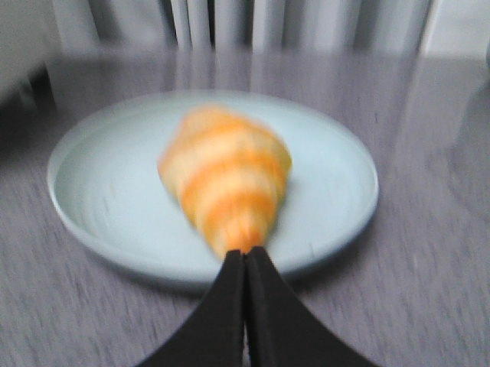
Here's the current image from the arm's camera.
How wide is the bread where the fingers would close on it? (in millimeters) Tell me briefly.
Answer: Maybe 80 mm.
